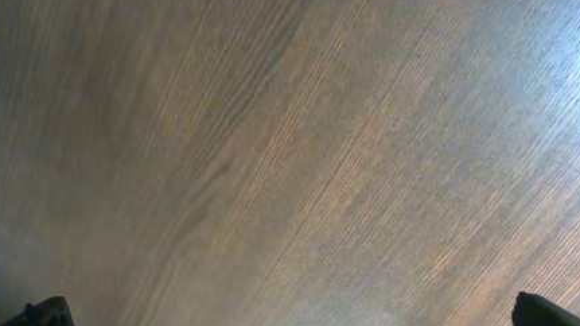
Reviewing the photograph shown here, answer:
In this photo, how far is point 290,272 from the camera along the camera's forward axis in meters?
0.372

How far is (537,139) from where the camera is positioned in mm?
306

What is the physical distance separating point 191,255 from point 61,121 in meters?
0.157

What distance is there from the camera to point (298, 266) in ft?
1.208

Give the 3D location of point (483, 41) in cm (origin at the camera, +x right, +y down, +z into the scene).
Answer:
(12.9, -8.1, 29.1)

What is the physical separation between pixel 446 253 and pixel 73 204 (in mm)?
320

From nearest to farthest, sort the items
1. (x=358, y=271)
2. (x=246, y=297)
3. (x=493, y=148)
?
(x=493, y=148) → (x=358, y=271) → (x=246, y=297)

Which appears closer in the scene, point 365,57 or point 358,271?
point 365,57

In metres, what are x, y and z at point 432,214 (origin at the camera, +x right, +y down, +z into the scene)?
(0.109, 0.040, 0.336)

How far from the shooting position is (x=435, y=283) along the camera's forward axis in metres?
0.354

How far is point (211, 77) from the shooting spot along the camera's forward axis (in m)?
0.328

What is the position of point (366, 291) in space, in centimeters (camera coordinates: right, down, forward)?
(6.4, 10.7, 36.6)

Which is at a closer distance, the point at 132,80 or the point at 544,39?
the point at 544,39

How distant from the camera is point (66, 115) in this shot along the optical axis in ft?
1.171

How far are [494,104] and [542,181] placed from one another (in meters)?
0.068

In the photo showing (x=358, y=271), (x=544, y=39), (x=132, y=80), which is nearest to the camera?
(x=544, y=39)

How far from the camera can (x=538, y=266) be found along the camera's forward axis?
1.101ft

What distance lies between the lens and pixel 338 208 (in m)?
0.346

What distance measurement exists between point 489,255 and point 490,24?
0.563ft

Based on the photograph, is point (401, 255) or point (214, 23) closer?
point (214, 23)

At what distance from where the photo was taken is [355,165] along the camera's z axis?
33.3 cm

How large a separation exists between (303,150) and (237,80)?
0.072m
